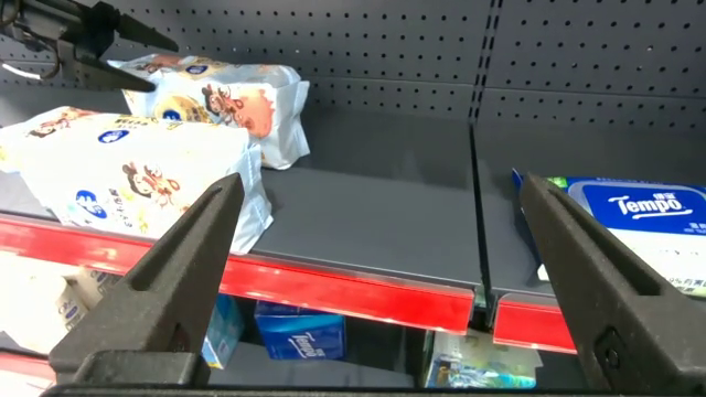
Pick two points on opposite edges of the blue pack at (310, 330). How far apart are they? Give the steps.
True size ≈ 13.6 cm
Edges: (259, 330), (343, 330)
Apparent size = 343 − 259 = 84 px
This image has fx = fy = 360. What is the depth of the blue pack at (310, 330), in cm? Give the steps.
Depth = focal length × true size / apparent size = 360 × 13.6 / 84 = 58.3 cm
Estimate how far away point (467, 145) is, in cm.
47.4
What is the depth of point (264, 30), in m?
0.496
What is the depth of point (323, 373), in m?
0.644
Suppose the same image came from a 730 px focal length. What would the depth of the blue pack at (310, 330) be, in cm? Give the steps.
Depth = focal length × true size / apparent size = 730 × 13.6 / 84 = 118.2 cm
